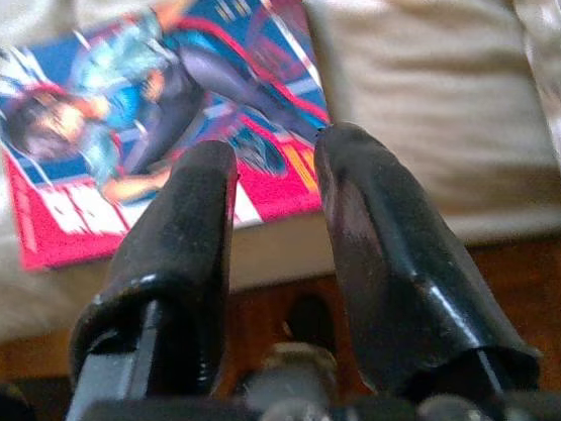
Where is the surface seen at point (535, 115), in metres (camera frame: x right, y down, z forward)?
(0.138, -0.051, 0.220)

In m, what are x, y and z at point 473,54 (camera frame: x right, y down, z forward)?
(0.110, -0.089, 0.230)

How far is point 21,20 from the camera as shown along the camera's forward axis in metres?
0.273

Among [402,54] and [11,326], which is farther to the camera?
[11,326]

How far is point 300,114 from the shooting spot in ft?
0.794

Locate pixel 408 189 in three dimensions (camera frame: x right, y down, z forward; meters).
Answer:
(0.021, -0.004, 0.069)

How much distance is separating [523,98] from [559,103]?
33 mm

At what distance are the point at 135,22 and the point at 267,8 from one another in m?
0.089

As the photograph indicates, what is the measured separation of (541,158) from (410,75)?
0.277ft

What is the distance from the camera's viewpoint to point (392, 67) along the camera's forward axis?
9.44 inches

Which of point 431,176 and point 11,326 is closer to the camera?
point 431,176

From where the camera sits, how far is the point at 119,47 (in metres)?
0.261

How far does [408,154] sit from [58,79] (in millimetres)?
234

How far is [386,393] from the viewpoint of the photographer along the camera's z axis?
70mm

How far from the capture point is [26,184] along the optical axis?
0.854ft

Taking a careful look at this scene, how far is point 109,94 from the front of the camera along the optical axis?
259 mm

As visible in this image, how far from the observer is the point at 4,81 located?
269 millimetres

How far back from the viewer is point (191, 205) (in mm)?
65

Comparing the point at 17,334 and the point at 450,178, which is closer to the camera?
the point at 450,178

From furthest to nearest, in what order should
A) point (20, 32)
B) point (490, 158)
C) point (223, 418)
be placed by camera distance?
point (20, 32), point (490, 158), point (223, 418)

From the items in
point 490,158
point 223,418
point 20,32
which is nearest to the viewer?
point 223,418

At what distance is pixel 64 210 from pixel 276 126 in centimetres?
14.9
